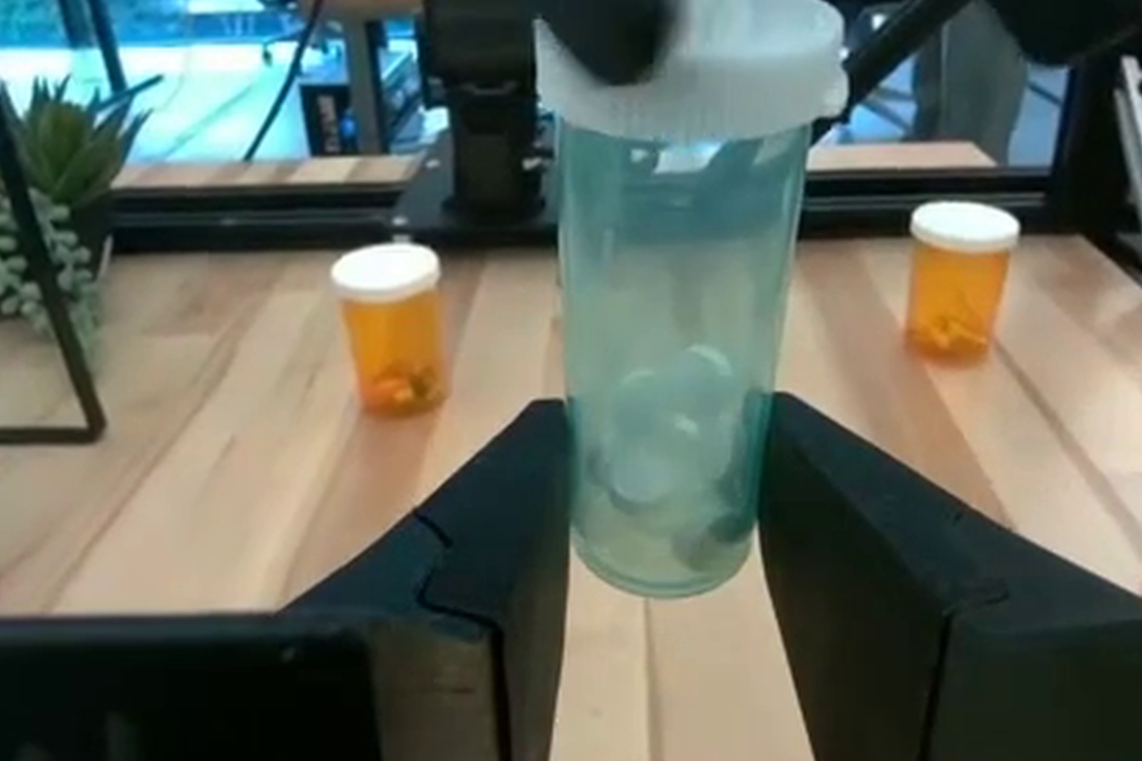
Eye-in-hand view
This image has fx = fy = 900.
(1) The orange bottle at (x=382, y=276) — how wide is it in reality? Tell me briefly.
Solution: Probably around 3.9 centimeters.
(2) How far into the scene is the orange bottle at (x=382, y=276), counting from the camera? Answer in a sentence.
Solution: It's roughly 37.9 centimeters from the lens.
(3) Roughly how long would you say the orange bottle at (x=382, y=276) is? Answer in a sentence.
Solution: I'd put the orange bottle at (x=382, y=276) at 7.5 centimeters.
